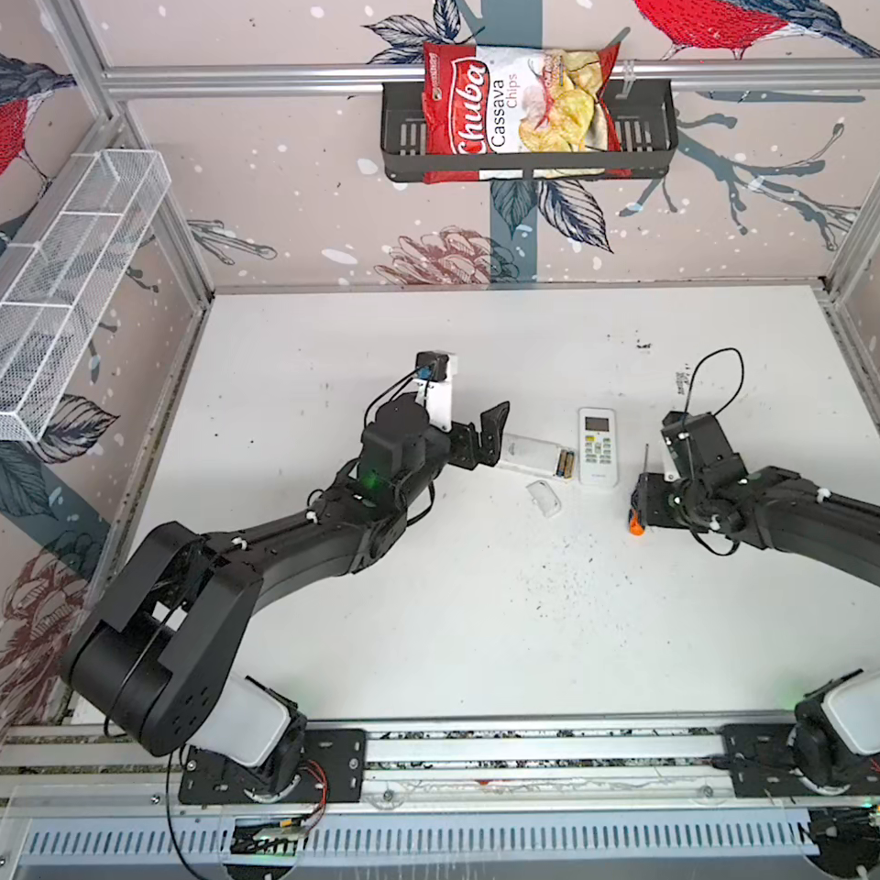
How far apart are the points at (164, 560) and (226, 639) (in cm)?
7.2
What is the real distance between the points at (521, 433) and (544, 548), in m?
0.18
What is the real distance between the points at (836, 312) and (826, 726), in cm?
81.2
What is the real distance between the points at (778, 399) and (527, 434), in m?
0.42
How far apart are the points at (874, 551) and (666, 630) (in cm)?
39.2
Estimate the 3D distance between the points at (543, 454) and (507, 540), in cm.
14.1
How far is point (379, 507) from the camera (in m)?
0.68
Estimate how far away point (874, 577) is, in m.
0.53
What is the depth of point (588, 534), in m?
0.93
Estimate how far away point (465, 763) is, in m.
0.76
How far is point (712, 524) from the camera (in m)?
0.68
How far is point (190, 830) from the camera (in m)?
0.71
